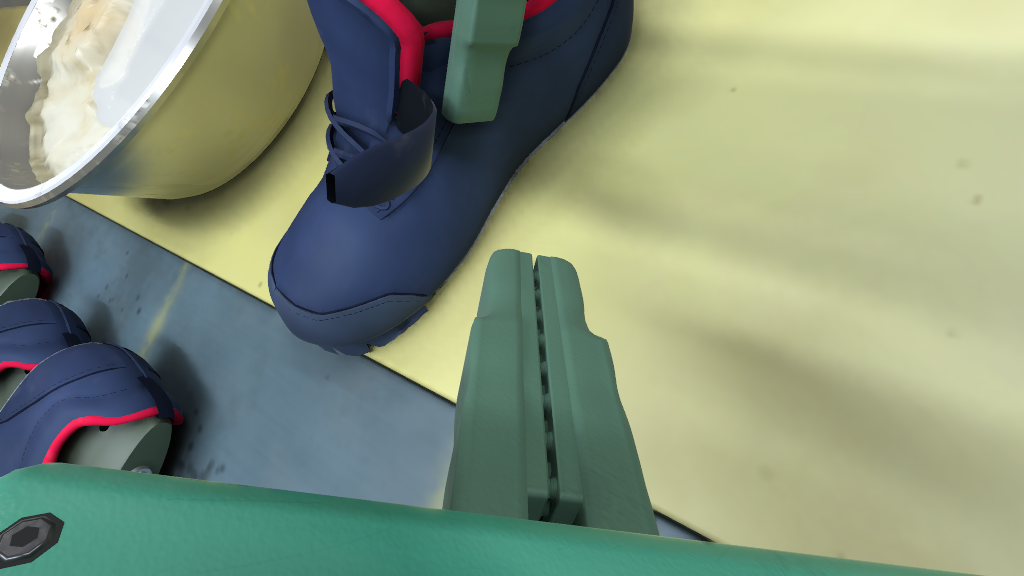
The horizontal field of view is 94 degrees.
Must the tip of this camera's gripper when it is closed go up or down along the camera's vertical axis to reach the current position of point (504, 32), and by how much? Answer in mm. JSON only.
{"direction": "up", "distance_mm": 85}

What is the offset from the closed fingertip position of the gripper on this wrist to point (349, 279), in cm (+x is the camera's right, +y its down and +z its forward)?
(-8.4, 0.6, 9.1)

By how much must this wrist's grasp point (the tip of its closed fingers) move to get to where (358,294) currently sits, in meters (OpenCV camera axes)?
(-0.080, 0.013, 0.094)

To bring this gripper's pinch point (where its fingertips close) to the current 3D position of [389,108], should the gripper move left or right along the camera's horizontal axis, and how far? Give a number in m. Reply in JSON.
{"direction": "left", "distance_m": 0.054}

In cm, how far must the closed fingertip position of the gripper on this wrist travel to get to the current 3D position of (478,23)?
8.9

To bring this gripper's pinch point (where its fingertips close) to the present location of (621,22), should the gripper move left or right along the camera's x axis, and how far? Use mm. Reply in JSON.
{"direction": "right", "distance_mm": 49}

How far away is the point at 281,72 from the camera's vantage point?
34.2 centimetres

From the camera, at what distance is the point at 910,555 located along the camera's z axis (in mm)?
154

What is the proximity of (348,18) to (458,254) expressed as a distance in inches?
4.60

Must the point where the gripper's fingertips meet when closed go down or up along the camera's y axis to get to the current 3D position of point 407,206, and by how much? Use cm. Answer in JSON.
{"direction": "up", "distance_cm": 2.9}

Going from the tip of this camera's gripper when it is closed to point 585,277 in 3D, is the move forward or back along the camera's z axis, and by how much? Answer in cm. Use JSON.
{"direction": "forward", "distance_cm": 8.4}

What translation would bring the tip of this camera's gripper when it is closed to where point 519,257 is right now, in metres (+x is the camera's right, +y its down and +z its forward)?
(-0.002, 0.002, -0.027)

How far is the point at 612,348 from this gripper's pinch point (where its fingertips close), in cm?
8.8

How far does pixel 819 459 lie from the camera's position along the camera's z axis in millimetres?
171

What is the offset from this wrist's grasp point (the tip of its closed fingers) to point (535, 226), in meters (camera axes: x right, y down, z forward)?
(0.008, -0.022, 0.105)

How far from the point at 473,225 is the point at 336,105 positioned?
0.08m

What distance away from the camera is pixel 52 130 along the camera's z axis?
0.41m

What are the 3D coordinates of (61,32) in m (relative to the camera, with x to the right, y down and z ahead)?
(-0.416, -0.236, 0.445)

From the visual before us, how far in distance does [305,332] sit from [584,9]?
0.20 metres

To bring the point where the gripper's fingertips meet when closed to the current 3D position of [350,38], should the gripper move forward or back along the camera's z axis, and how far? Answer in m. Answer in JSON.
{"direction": "forward", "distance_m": 0.035}
